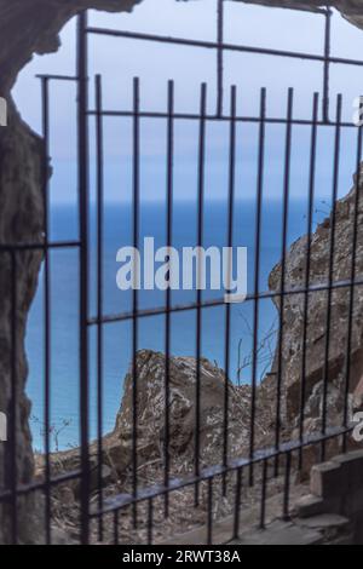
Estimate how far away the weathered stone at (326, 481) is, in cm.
371.5
